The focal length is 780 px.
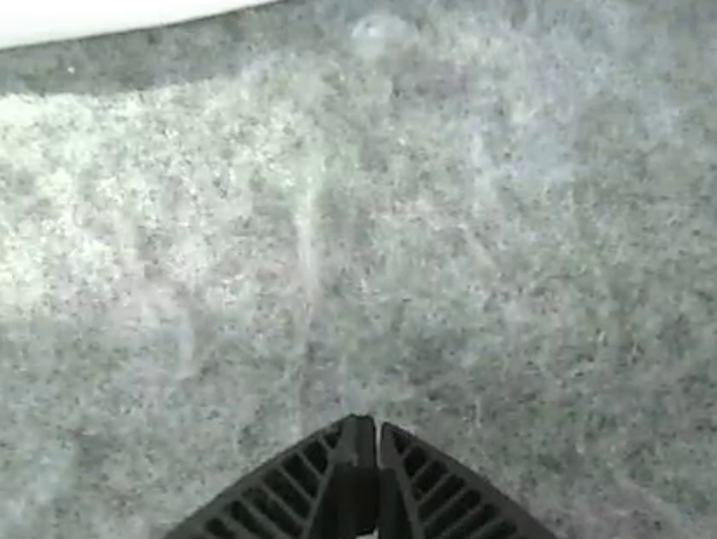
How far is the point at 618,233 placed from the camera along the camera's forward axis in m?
0.14

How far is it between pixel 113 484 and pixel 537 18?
0.371 feet

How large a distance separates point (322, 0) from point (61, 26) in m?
0.05

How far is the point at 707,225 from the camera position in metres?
0.13

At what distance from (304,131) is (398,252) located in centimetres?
2.8

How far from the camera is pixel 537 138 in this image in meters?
0.14

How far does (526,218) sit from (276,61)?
0.179 feet

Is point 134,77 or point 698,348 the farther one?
point 134,77

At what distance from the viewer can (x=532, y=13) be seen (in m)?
0.14

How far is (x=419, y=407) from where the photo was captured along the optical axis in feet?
0.45

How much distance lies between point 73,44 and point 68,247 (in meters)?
0.04

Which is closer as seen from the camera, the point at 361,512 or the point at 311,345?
the point at 361,512

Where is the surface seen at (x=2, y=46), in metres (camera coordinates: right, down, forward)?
(-0.065, -0.041, 0.153)

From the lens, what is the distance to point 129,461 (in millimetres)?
142

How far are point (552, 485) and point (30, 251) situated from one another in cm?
10.3

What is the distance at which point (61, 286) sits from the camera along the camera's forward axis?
0.486 feet

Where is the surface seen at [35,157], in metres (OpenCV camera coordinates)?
(-0.059, -0.020, 0.152)

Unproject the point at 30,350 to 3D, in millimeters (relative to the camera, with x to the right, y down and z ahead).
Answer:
(-59, 15, 147)

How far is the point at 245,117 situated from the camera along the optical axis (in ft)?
0.49

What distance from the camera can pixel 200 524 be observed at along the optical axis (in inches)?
3.91
